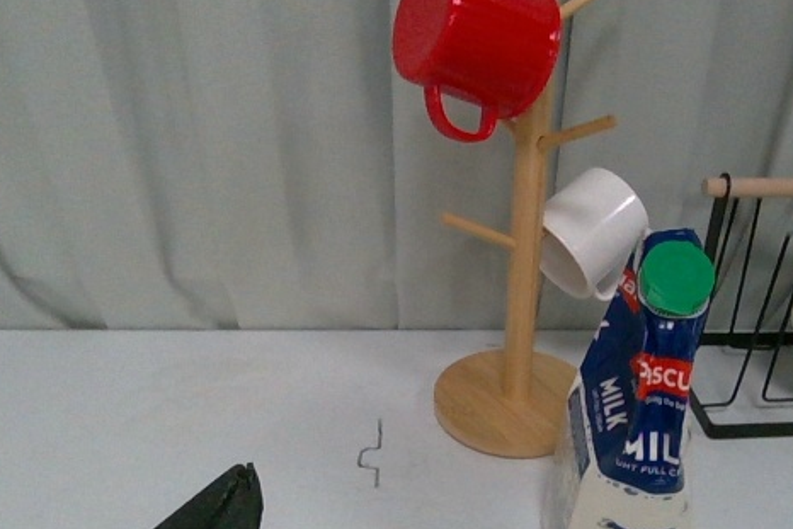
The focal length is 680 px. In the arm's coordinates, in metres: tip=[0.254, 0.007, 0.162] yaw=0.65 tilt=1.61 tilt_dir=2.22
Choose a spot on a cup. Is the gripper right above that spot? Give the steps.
Cup: pixel (477, 36)
Going straight down, the gripper lands: below the picture
Error right in the picture ≈ -0.003 m
Error up in the picture ≈ 0.289 m
Picture right, in the arm's axes = (cos(yaw), sin(yaw)) = (cos(0.65), sin(0.65)) = (0.796, 0.605)
Picture up, in the arm's axes = (-sin(yaw), cos(yaw)) = (-0.605, 0.796)
Move = error right · picture right + error up · picture up = -0.003 · (0.796, 0.605) + 0.289 · (-0.605, 0.796) = (-0.177, 0.228) m
Target = tip + move = (0.254, 0.007) + (-0.177, 0.228) = (0.077, 0.235) m
Distance to move = √((-0.177)² + 0.228²) = 0.289 m
Lined up (within 0.02 m)? 0.289 ≥ 0.02, so no
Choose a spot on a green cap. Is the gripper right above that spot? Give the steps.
Green cap: pixel (678, 271)
Going straight down, the gripper lands: below the picture
Error right in the picture ≈ 0.080 m
Error up in the picture ≈ 0.176 m
Picture right, in the arm's axes = (cos(yaw), sin(yaw)) = (cos(0.65), sin(0.65)) = (0.796, 0.605)
Picture up, in the arm's axes = (-sin(yaw), cos(yaw)) = (-0.605, 0.796)
Move = error right · picture right + error up · picture up = 0.080 · (0.796, 0.605) + 0.176 · (-0.605, 0.796) = (-0.043, 0.188) m
Target = tip + move = (0.254, 0.007) + (-0.043, 0.188) = (0.211, 0.195) m
Distance to move = √((-0.043)² + 0.188²) = 0.193 m
Lined up (within 0.02 m)? 0.193 ≥ 0.02, so no
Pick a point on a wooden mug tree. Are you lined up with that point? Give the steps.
Wooden mug tree: pixel (501, 398)
Going straight down, the gripper lands: below the picture
Error right in the picture ≈ 0.028 m
Error up in the picture ≈ 0.353 m
Picture right, in the arm's axes = (cos(yaw), sin(yaw)) = (cos(0.65), sin(0.65)) = (0.796, 0.605)
Picture up, in the arm's axes = (-sin(yaw), cos(yaw)) = (-0.605, 0.796)
Move = error right · picture right + error up · picture up = 0.028 · (0.796, 0.605) + 0.353 · (-0.605, 0.796) = (-0.191, 0.298) m
Target = tip + move = (0.254, 0.007) + (-0.191, 0.298) = (0.063, 0.305) m
Distance to move = √((-0.191)² + 0.298²) = 0.354 m
Lined up (within 0.02 m)? 0.354 ≥ 0.02, so no
